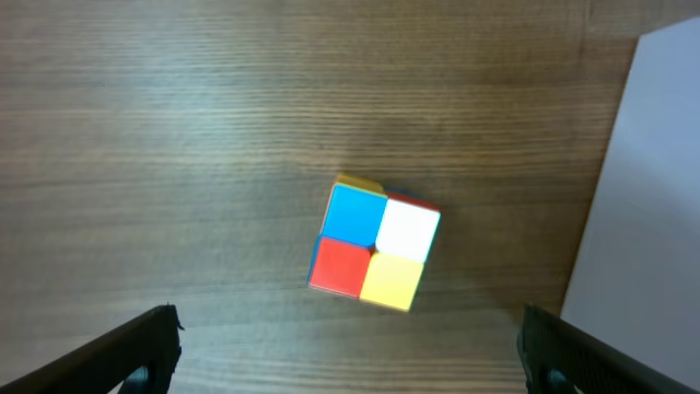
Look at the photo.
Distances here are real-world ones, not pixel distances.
- distance between the spot at pixel (113,53) and the spot at pixel (409,241): 190mm
- distance between the spot at pixel (576,359) and the spot at pixel (258,185): 172mm
- distance between the spot at pixel (478,199) and the spot at pixel (228,358): 184mm
- the spot at pixel (189,104) camera distance: 198mm
- the spot at pixel (409,241) depth estimate: 159mm
